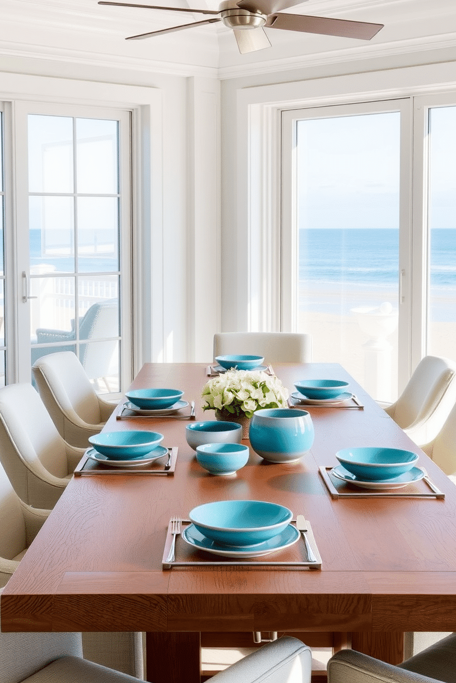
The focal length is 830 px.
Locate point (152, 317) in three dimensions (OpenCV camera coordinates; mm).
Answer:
(-454, -146, 4982)

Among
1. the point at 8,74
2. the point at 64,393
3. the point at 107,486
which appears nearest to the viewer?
the point at 107,486

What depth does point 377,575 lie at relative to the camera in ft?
4.60

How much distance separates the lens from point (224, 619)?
1329 millimetres

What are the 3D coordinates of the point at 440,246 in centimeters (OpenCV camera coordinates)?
(117, -53, 459)

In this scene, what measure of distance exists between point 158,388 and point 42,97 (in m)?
2.13

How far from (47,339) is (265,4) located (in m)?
2.66

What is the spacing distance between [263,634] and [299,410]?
1076 mm

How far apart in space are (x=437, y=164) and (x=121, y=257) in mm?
1898

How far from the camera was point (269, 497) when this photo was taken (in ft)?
5.94

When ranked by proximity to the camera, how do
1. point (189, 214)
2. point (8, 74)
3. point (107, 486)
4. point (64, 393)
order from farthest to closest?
point (189, 214) > point (8, 74) > point (64, 393) > point (107, 486)

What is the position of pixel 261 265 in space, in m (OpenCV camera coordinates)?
(0.21, -0.48, 5.20)

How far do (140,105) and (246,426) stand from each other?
3.09 meters

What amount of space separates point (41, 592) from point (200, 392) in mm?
1773

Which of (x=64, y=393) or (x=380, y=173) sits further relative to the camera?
(x=380, y=173)

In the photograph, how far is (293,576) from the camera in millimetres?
1391

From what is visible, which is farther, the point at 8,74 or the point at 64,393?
the point at 8,74

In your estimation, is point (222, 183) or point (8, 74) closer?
point (8, 74)

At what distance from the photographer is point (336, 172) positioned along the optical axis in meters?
5.01

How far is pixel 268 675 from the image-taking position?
3.84 ft

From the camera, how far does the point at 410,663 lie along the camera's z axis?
1.63 m

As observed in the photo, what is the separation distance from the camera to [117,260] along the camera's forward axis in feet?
16.4

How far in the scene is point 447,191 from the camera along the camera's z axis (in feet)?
14.9
